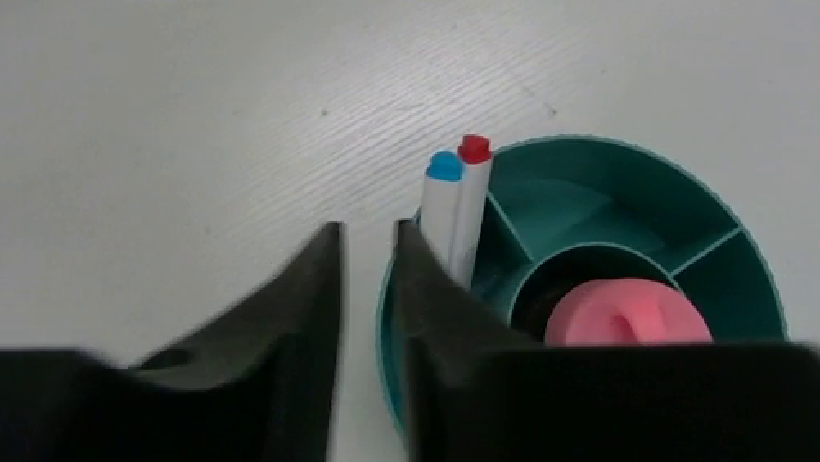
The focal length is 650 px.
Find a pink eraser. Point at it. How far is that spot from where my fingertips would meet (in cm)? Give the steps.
Where the fingertips would meet: at (370, 234), depth ≈ 14.9 cm
Pink eraser: at (627, 310), depth ≈ 17.1 cm
Ahead = object depth − fingertip depth = 17.1 − 14.9 = 2.2 cm
Right of the fingertips ≈ 6.8 cm
Down from the fingertips ≈ 2.3 cm
Straight-line distance = √(ahead² + right² + down²) = √(2.2² + 6.8² + 2.3²) = 7.5 cm
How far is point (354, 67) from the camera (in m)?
0.360
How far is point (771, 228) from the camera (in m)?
0.335
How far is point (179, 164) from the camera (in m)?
0.347
